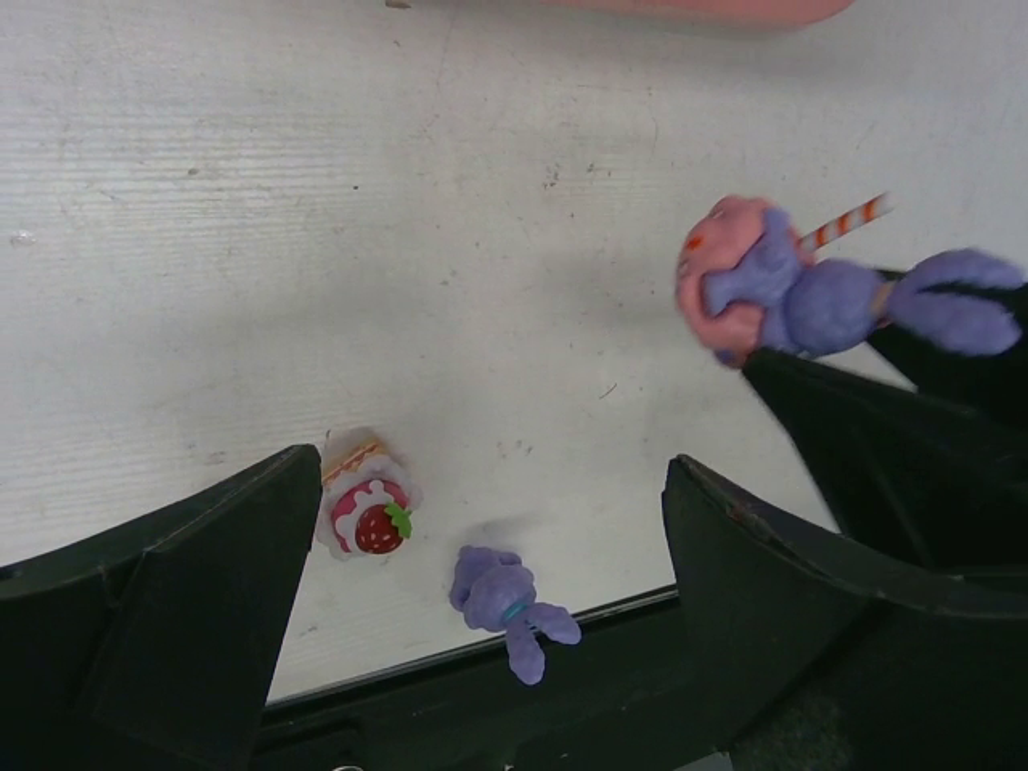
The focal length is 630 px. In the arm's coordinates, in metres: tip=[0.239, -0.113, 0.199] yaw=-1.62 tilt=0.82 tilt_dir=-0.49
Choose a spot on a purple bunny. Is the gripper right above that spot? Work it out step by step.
Purple bunny: pixel (493, 587)
Where the gripper would land: (349, 371)
Gap right in the image ~ 0.061 m
Gap up in the image ~ -0.109 m
Image right, in the arm's axes = (cos(yaw), sin(yaw)) = (cos(-1.62), sin(-1.62)) = (-0.049, -0.999)
Image up, in the arm's axes = (-sin(yaw), cos(yaw)) = (0.999, -0.049)
Move = gap right * image right + gap up * image up = 0.061 * (-0.049, -0.999) + (-0.109) * (0.999, -0.049) = (-0.112, -0.056) m
Goal = tip + move = (0.239, -0.113) + (-0.112, -0.056) = (0.127, -0.169) m
Length of the move = sqrt((-0.112)**2 + (-0.056)**2) = 0.125 m
Lined up (within 0.02 m)? 0.125 >= 0.02, so no
